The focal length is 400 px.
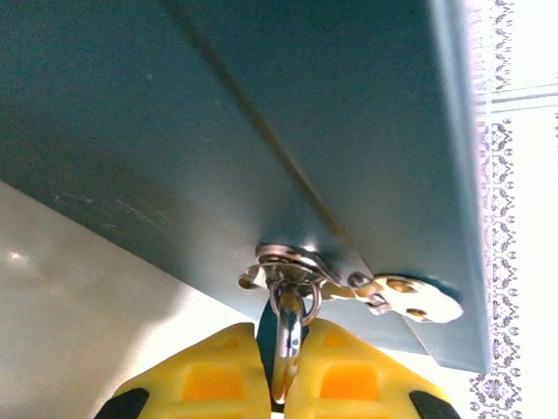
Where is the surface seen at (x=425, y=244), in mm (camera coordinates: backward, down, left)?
(-64, 6, -24)

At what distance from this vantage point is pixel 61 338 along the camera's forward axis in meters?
0.078

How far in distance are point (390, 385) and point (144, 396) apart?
4.0cm

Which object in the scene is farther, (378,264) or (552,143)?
(552,143)

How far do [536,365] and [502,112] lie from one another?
422mm

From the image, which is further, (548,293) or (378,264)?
(548,293)

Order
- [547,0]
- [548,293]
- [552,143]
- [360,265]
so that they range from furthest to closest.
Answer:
[552,143] → [548,293] → [547,0] → [360,265]

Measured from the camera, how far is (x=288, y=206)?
0.213 feet

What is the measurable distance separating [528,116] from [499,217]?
187mm

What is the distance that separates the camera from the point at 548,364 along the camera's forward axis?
58.7 centimetres

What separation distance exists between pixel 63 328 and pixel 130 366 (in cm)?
2.1

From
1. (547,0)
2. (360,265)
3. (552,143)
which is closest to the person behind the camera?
(360,265)

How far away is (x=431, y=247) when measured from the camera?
0.065m

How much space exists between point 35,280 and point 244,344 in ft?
0.139

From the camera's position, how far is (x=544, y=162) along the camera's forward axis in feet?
2.154

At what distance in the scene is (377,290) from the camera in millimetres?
81

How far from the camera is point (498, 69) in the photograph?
63.3 cm

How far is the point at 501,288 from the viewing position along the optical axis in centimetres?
64.0

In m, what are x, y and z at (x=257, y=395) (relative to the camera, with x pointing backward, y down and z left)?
(-0.063, 0.029, 0.003)

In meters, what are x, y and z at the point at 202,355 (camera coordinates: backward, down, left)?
(-0.074, 0.027, 0.014)

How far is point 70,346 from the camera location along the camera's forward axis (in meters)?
0.080

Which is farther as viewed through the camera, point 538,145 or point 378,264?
point 538,145

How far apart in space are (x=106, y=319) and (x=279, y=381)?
0.044 meters
